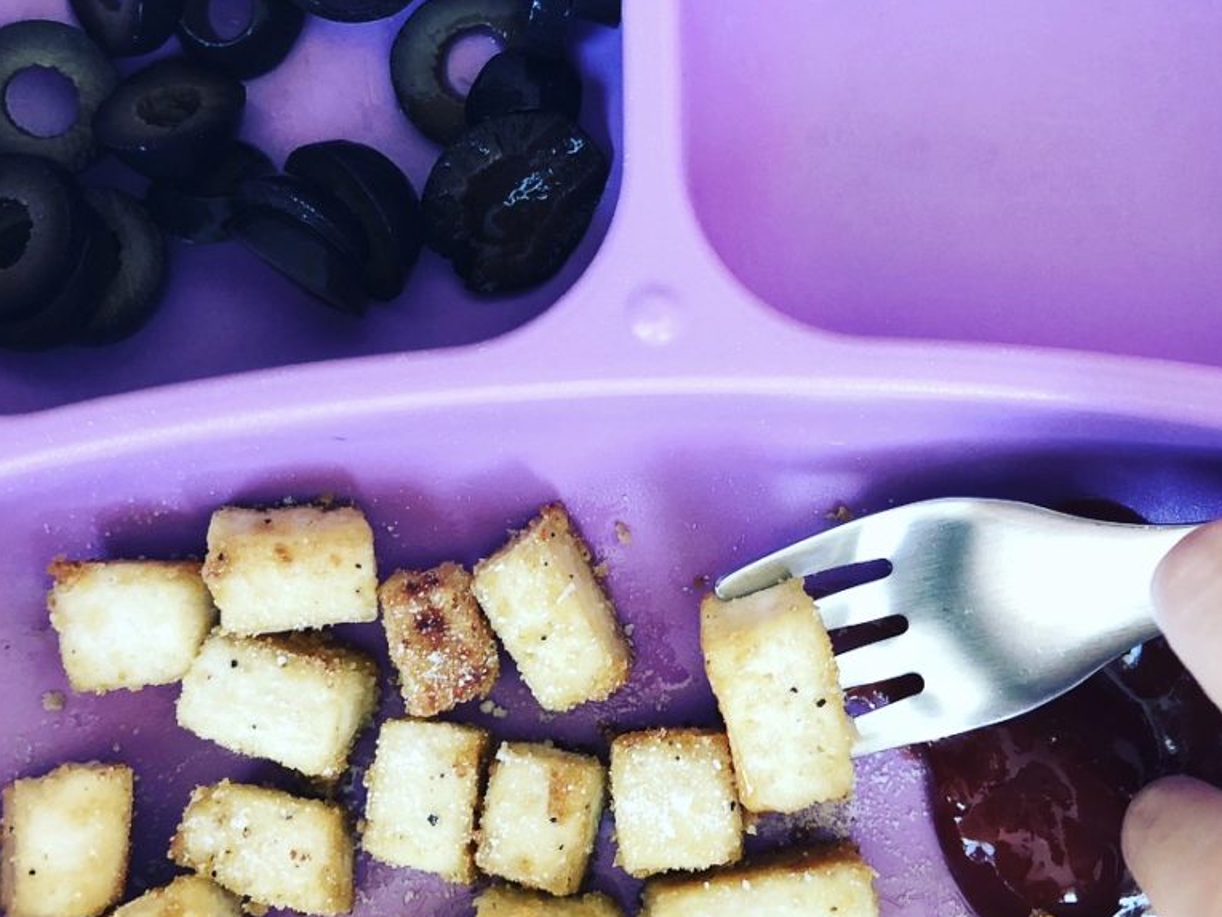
Question: What's the physical length of the golden tofu cube at (778, 698) in metres? Format: JSON
Answer: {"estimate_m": 0.023}

Question: What width must the gripper clear to close on the golden tofu cube at (778, 698) in metres? Format: JSON
Answer: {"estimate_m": 0.013}

Question: i need the depth for the sliced black olive at (10, 240)
[metres] Format: JSON
Answer: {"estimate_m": 0.244}

Question: please estimate depth for the golden tofu cube at (778, 698)
[metres] Format: JSON
Answer: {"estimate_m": 0.240}

